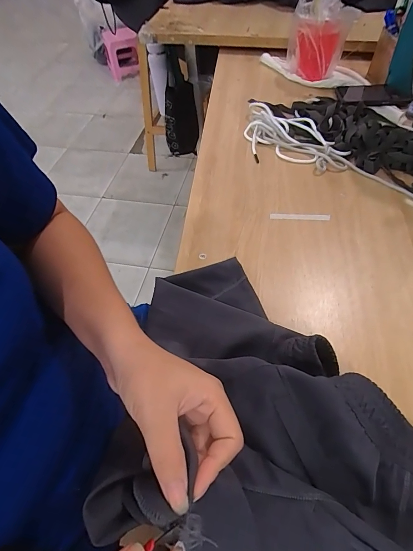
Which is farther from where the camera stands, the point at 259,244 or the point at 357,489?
the point at 259,244

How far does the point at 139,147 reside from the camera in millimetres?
2019

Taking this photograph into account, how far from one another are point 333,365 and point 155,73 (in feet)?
3.99

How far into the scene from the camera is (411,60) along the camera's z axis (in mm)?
490

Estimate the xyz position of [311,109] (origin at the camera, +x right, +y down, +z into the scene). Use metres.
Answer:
(0.228, -0.358, 0.668)

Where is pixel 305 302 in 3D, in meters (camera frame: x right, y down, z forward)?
(0.137, 0.038, 0.434)

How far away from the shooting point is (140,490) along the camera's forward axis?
22.2cm

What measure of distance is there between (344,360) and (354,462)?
13.3cm

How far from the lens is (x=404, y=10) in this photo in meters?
0.69

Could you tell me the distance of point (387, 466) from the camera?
0.29m

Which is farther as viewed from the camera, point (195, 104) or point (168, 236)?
point (168, 236)

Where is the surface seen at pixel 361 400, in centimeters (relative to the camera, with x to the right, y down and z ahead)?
(13.9, 11.1, 28.1)

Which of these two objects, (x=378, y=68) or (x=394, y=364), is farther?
(x=378, y=68)

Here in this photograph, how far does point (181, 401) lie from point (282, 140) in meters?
0.57

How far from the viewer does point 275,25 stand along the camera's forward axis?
0.90m

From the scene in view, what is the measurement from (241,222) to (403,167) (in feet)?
1.06

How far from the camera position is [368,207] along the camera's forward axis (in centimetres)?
52.4

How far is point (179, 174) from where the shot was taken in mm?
1815

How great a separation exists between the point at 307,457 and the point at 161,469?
0.15 meters

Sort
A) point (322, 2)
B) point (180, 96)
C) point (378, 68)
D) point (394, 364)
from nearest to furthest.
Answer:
point (394, 364), point (322, 2), point (378, 68), point (180, 96)

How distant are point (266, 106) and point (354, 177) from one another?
271 millimetres

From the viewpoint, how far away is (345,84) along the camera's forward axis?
2.411 ft

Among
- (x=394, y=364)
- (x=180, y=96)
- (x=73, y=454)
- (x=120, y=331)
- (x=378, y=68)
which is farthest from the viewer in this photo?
(x=180, y=96)
